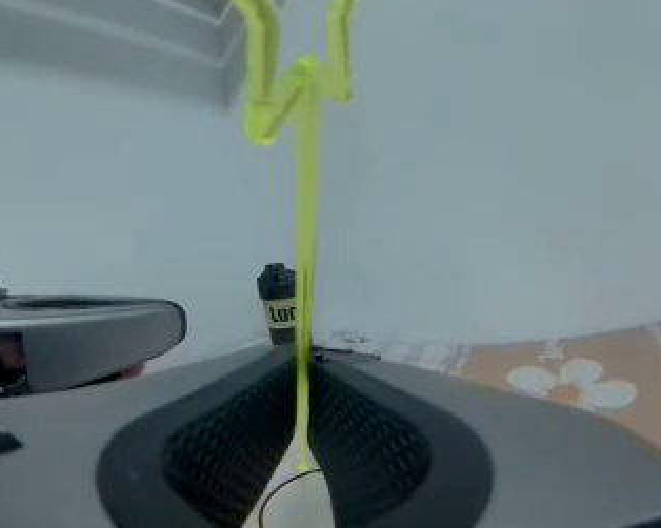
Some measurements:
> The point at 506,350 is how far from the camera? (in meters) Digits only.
0.53
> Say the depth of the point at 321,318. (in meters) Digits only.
0.79
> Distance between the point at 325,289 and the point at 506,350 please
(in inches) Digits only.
16
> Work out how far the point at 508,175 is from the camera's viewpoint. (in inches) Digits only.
20
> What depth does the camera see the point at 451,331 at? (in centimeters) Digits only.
61
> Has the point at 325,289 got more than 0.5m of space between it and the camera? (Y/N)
Y.
